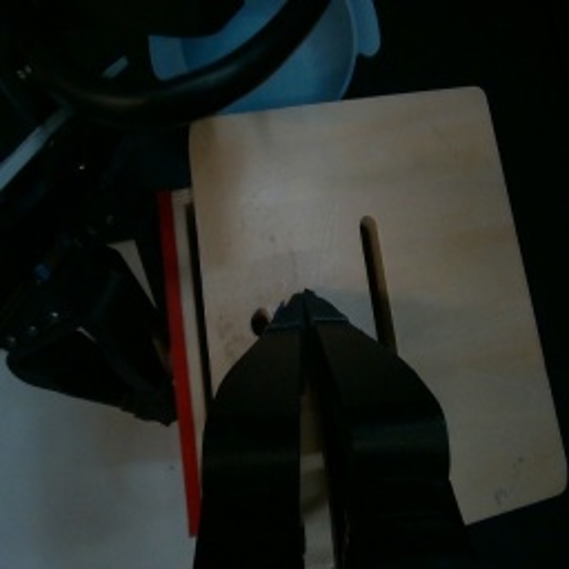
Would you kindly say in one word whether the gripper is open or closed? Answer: Closed
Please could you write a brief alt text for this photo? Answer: Black gripper over a slotted wooden board
Does the wooden box @ 423,270 lie beyond 40 cm of the camera? (yes/no) Answer: No.
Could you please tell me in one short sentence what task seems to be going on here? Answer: The gripper seems to be reaching over a wooden board with a slot and a hole in it, perhaps to handle it.
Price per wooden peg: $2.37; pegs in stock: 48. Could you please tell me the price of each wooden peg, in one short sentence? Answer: Each wooden peg costs $2.37.
